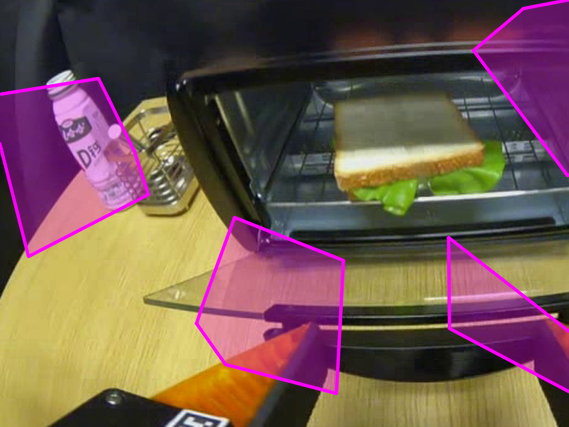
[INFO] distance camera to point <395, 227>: 30 cm
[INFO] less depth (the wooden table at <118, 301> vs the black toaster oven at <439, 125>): the black toaster oven
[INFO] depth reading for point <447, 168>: 24 cm
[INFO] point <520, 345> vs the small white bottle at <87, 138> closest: point <520, 345>
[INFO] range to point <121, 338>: 34 cm
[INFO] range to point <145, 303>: 36 cm
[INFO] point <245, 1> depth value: 65 cm
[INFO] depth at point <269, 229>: 33 cm
